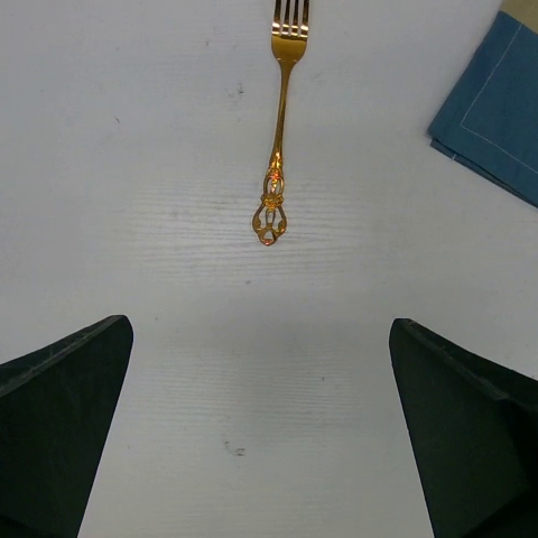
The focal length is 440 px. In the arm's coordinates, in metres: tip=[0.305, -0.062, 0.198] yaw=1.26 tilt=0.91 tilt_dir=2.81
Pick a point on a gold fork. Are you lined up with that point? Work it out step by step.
Gold fork: at (289, 36)
Going straight down, the gripper lands at: (261, 305)
Offset right in the image ~ 0.020 m
Offset up in the image ~ 0.203 m
Image right, in the arm's axes = (cos(yaw), sin(yaw)) = (cos(1.26), sin(1.26)) = (0.306, 0.952)
Image up, in the arm's axes = (-sin(yaw), cos(yaw)) = (-0.952, 0.306)
Move = offset right * image right + offset up * image up = 0.020 * (0.306, 0.952) + 0.203 * (-0.952, 0.306) = (-0.187, 0.081) m
Goal = tip + move = (0.305, -0.062) + (-0.187, 0.081) = (0.118, 0.019) m
Distance to move = sqrt((-0.187)**2 + 0.081**2) = 0.204 m
Lined up (within 0.02 m)? 0.204 >= 0.02, so no
